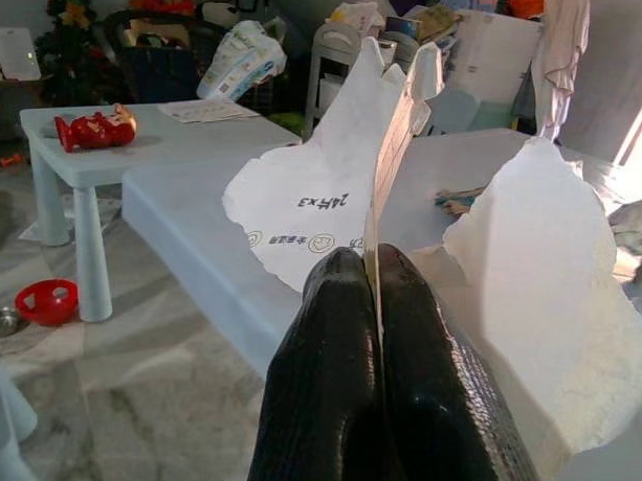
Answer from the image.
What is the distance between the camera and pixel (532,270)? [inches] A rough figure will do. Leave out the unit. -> 4
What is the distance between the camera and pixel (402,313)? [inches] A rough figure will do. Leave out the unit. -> 3
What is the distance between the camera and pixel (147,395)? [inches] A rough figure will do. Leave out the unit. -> 39
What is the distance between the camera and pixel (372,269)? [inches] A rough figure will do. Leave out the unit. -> 3
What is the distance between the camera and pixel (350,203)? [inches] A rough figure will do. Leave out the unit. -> 5
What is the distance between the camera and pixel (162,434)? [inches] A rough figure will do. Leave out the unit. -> 37
